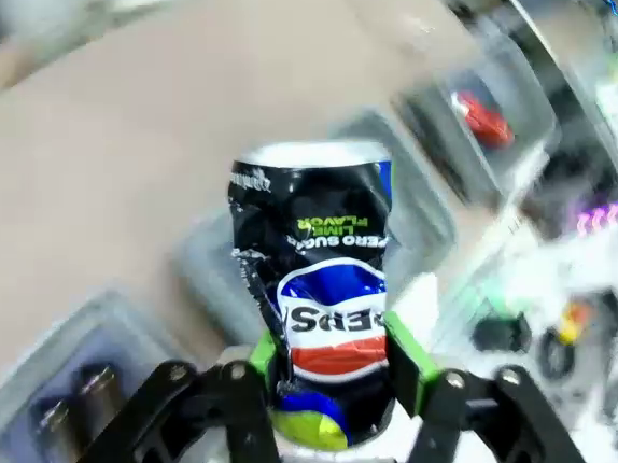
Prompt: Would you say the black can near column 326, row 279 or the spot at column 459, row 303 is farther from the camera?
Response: spot at column 459, row 303

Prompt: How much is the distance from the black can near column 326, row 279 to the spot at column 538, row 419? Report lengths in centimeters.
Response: 7.6

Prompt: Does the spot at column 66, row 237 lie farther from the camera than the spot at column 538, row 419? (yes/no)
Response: yes

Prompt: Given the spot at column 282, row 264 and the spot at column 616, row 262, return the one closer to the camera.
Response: spot at column 282, row 264

